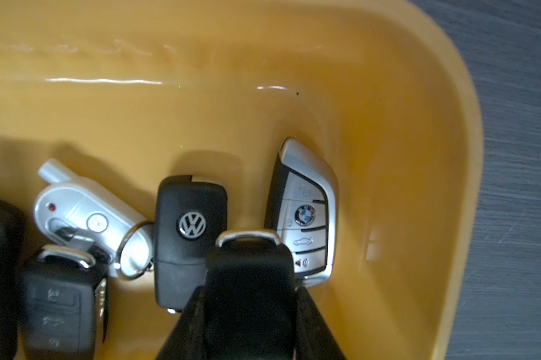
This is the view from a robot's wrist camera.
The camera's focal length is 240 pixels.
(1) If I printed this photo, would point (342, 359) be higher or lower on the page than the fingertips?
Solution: lower
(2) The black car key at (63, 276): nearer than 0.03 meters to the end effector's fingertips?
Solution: nope
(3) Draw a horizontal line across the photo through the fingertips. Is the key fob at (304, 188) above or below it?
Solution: above
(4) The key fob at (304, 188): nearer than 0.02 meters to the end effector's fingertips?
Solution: nope
